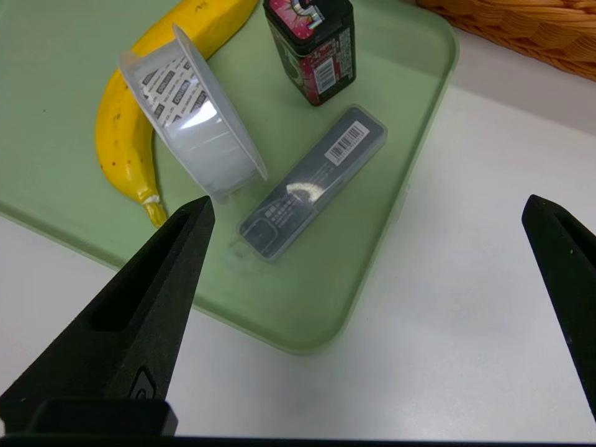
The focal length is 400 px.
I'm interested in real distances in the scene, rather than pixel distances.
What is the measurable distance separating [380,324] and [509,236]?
11.0 centimetres

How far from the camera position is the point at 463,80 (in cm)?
29.7

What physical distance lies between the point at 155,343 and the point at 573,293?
0.091 metres

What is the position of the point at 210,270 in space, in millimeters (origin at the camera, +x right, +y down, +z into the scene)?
(-62, 34, 297)

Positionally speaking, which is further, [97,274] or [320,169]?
[97,274]

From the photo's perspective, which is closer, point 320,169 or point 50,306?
point 320,169

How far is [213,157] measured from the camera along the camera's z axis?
0.223m

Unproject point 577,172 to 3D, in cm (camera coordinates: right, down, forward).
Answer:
(20.1, -3.7, 27.2)

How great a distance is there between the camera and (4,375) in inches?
12.16

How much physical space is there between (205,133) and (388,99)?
0.150 metres

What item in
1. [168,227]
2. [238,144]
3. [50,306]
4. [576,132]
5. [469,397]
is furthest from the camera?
[50,306]

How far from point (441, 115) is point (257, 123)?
0.458 feet

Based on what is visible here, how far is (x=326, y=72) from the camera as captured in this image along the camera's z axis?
0.266 meters

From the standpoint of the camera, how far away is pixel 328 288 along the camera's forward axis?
0.282 meters

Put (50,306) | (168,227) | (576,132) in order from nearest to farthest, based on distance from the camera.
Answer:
(168,227) → (576,132) → (50,306)

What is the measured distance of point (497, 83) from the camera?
11.51 inches

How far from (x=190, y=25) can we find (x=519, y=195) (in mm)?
265

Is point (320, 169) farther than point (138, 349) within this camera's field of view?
Yes

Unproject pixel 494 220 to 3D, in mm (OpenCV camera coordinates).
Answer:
(139, -2, 274)

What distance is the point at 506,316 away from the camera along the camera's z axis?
0.262 meters

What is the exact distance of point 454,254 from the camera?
0.274 m

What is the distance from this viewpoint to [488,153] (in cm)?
28.4

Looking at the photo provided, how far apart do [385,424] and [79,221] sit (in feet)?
0.880
